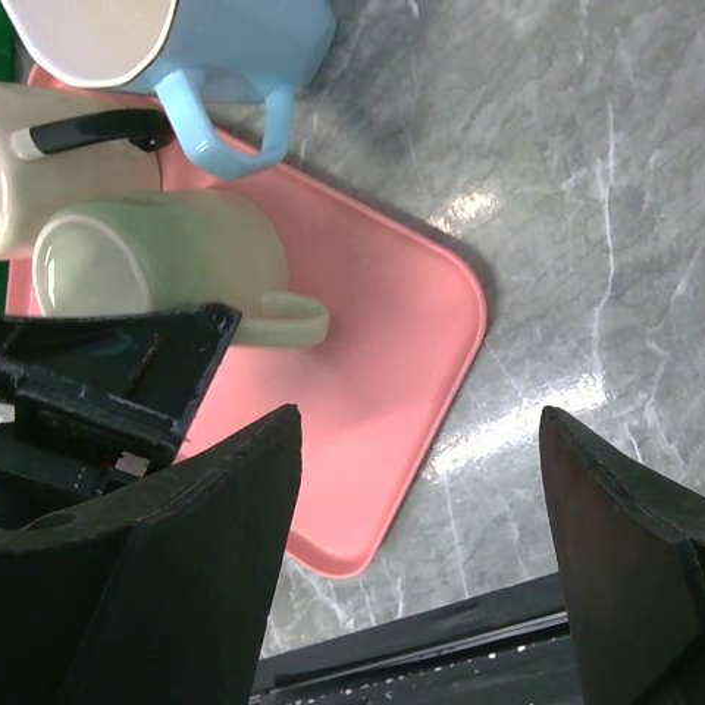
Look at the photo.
Sideways bump of the cream mug located at column 41, row 150 with the gripper: leading edge is right or left, camera view?

left

After a vertical cut through the gripper's center, which piece, left or right, should I keep to hold on to the cream mug located at column 41, row 150?

left

